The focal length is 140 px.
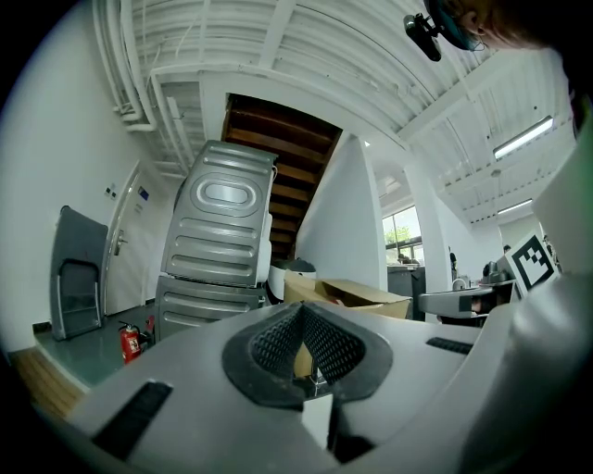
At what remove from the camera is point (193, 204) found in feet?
1.988

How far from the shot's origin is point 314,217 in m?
2.058

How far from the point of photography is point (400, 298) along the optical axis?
0.598m

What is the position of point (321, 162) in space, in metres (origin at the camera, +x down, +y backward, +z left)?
(-0.882, -1.565, -0.296)

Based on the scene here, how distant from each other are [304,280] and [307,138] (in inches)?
57.95

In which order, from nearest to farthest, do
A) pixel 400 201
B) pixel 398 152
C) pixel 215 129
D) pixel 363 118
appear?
pixel 363 118, pixel 215 129, pixel 398 152, pixel 400 201

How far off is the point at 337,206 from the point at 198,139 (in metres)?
2.105

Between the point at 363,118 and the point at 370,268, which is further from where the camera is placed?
the point at 363,118

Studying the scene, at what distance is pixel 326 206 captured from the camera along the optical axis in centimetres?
175.5

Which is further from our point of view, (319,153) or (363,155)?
(319,153)

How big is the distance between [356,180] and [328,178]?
640 mm

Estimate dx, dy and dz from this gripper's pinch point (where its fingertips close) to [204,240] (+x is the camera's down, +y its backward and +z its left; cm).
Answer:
(-3.0, -48.8, 45.3)

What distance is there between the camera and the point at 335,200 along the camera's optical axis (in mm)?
1576

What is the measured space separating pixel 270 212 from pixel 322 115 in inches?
52.49

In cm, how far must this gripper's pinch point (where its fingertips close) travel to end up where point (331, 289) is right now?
98.7

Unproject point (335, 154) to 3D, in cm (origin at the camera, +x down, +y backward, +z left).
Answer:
(-109.8, -170.0, -51.8)

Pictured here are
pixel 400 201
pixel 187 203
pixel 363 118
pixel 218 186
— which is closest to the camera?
pixel 187 203

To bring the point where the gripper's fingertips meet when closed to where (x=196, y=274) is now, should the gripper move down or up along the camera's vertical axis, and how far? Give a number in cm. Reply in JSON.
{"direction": "down", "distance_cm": 12.8}

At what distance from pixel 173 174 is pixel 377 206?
295.2 cm

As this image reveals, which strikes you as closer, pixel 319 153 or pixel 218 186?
pixel 218 186

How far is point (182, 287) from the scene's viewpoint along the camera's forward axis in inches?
20.20

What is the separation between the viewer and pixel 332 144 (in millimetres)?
1435

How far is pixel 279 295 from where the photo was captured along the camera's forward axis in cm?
126.8

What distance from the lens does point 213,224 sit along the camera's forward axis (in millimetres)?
628

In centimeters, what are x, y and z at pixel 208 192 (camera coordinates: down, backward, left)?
(-22.8, -64.8, 46.4)

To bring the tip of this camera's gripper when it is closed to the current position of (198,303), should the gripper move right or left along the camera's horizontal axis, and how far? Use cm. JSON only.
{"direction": "left", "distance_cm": 45.7}

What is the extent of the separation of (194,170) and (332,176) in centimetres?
156.4
